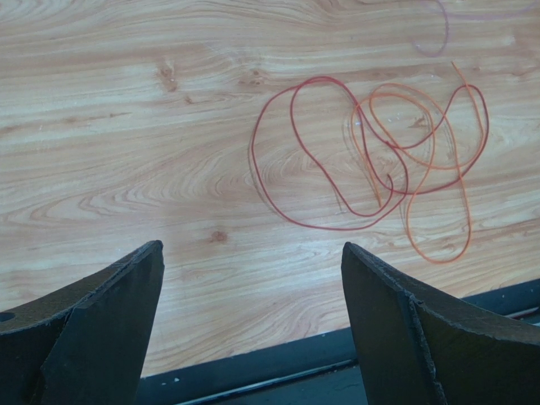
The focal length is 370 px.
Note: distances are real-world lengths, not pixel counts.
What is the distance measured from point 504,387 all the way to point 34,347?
0.246 feet

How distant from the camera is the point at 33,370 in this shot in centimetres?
5.9

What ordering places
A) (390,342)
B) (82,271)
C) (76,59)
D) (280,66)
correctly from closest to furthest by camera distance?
1. (390,342)
2. (82,271)
3. (76,59)
4. (280,66)

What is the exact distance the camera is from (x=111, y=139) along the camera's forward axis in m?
0.348

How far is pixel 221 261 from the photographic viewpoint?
0.358 meters

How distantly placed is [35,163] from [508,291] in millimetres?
526

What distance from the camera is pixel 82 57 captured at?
35.1 centimetres

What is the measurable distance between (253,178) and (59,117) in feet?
0.643

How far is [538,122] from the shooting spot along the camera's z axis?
0.467 m

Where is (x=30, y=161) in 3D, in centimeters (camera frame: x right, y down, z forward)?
(-22.4, -3.9, 32.9)

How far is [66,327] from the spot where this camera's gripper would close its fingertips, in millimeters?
86

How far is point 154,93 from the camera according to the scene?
363 mm

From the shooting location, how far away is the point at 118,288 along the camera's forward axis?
0.315 feet

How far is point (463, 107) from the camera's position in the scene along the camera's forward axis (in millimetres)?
444

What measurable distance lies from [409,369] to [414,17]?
0.465 meters

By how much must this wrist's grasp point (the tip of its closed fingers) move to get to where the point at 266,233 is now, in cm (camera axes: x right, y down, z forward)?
(0.3, 1.1, 22.3)

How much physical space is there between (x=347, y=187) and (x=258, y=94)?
0.449ft

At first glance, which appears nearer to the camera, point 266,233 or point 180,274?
point 180,274

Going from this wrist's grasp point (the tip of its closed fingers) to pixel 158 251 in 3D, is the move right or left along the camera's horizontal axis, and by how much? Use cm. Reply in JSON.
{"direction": "left", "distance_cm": 3.4}

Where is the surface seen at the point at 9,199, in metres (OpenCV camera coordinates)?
(-0.238, -0.002, 0.321)

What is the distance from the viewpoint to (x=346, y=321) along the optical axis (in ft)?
1.247

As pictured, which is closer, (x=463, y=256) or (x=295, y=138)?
(x=295, y=138)

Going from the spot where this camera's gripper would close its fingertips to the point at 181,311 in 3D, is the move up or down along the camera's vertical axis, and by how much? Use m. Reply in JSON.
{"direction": "down", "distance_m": 0.084}

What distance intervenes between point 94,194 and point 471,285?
1.357ft

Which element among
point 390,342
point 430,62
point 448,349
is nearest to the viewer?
point 448,349

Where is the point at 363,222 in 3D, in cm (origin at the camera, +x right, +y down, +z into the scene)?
(10.0, 2.2, 39.8)
